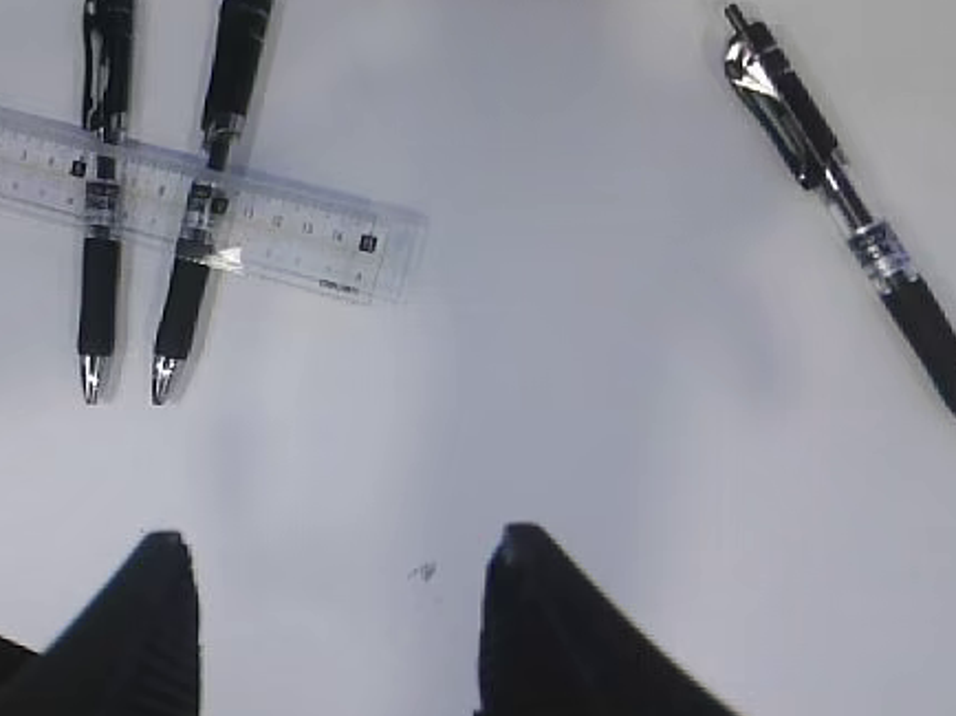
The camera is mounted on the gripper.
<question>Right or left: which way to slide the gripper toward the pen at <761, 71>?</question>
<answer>right</answer>
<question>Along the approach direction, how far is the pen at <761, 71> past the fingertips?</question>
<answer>21.0 centimeters</answer>
